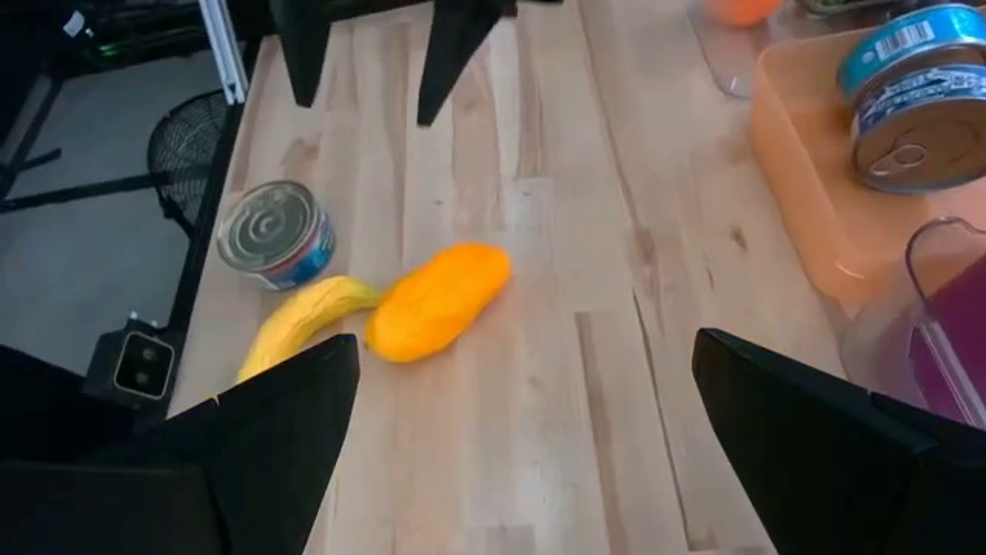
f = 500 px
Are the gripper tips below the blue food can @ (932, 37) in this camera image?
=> Yes.
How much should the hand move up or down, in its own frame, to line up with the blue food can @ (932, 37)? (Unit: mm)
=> It's 85 mm up in the gripper's frame.
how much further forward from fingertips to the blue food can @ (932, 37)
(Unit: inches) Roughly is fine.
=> Approx. 10 in.
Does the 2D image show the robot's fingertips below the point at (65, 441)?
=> No.
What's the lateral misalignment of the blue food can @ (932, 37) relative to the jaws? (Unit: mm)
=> From here, 275 mm right.
